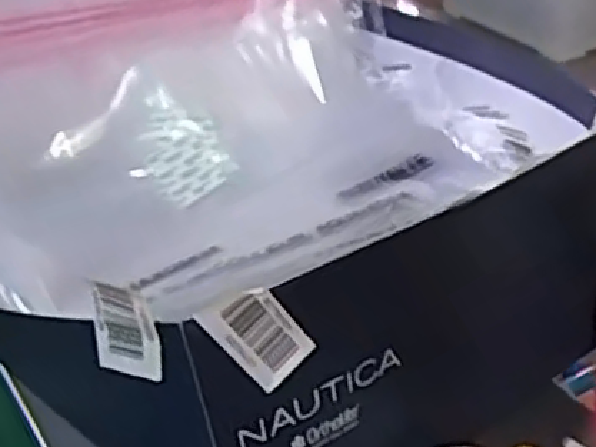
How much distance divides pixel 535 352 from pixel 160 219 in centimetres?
22.1

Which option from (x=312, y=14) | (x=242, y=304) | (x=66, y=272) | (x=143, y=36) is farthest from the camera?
(x=312, y=14)

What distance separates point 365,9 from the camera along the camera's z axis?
612 millimetres

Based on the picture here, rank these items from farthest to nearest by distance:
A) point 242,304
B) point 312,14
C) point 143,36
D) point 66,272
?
1. point 312,14
2. point 143,36
3. point 66,272
4. point 242,304

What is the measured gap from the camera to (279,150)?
57.0cm

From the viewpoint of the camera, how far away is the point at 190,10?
1.848 ft

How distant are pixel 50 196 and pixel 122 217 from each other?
0.126 ft

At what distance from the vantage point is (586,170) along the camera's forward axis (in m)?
0.437

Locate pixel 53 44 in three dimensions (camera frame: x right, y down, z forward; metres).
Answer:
(-0.128, -0.093, 0.510)

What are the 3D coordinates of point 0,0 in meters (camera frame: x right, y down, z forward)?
(-0.151, -0.112, 0.497)

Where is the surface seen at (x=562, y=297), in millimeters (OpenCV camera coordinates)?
(144, 40, 488)

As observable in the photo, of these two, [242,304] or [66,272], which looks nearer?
[242,304]

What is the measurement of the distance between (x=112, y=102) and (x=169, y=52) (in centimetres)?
4.6

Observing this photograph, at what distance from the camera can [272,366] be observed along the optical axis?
0.348 m

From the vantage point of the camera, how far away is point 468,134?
0.566 m

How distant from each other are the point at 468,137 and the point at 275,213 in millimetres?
133

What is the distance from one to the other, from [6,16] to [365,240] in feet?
0.700

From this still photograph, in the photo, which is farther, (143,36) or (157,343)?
(143,36)

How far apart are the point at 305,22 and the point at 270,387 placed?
31.9 cm

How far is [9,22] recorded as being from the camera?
489mm

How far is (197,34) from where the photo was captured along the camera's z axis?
56.7 centimetres

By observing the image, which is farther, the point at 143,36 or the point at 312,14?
the point at 312,14

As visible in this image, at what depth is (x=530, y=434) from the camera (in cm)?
48.1
